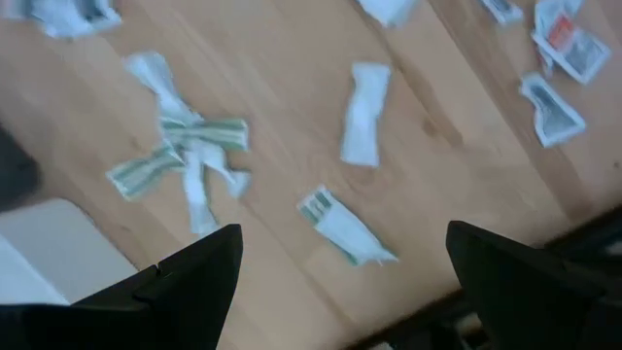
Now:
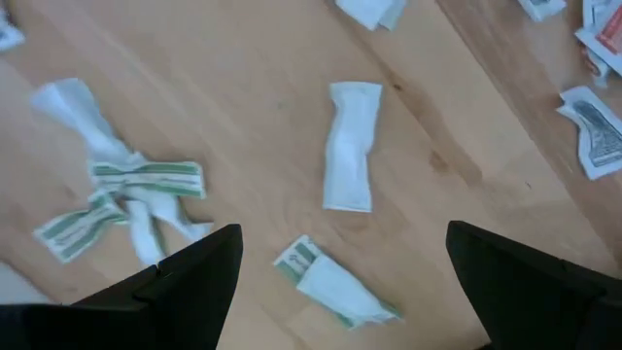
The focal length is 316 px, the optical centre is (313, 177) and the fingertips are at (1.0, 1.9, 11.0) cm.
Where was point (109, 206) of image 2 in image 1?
[169, 154]
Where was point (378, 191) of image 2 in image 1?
[383, 148]
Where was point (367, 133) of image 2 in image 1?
[377, 103]
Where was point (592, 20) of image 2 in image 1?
[542, 27]
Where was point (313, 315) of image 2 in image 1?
[326, 252]
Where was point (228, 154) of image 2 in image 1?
[268, 116]
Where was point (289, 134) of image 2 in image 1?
[317, 102]
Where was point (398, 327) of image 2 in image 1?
[394, 266]
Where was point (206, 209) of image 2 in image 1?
[246, 161]
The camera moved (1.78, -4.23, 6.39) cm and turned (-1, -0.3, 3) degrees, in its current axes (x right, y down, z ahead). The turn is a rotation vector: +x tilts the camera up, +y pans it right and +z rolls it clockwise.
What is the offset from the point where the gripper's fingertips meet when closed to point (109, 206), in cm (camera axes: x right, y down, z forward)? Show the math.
Same point in image 1: (169, 154)
Lens distortion: small
With the camera's turn undone = (169, 154) rotated by (1, 0.3, -3) degrees = (170, 156)
Disparity in x = 170 - 109 = 61 px
Pixels from centre = 170 - 313 = -143 px
Depth = (focal length * move right - pixels from centre * move ahead) / disparity = (316 * 1.78 - (-143) * 6.39) / 61 = (562.48 - (-913.77)) / 61 = 1476.25 / 61 = 24.2 cm
Right of the camera: about -15.8 cm
Down from the camera: about 2.2 cm
Offset = (right, down, depth) - fingertips = (-15.8, 2.2, 24.2) - (1.0, 1.9, 11.0) = (-16.8, 0.3, 13.2) cm
Is that point where the fingertips would close? no
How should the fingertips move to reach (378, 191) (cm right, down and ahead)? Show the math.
Same point in image 1: (383, 148)
Lens distortion: small
With the camera's turn undone = (383, 148) rotated by (1, 0.3, -3) degrees = (383, 139)
Disparity in y = 139 - 191 = -52 px
Pixels from centre = 139 - 177 = -38 px
Depth = (focal length * move down - pixels from centre * move ahead) / disparity = (316 * (-4.23) - (-38) * 6.39) / (-52) = (-1336.68 - (-242.82)) / (-52) = -1093.86 / (-52) = 21.0 cm
Right of the camera = (x - centre x) * depth / focal length = (378 - 313) * 21.0 / 316 = 4.3 cm
Down from the camera = (y - centre y) * depth / focal length = (191 - 177) * 21.0 / 316 = 0.9 cm
Offset = (right, down, depth) - fingertips = (4.3, 0.9, 21.0) - (1.0, 1.9, 11.0) = (3.3, -1.0, 10.0) cm
Is that point where the fingertips would close? no
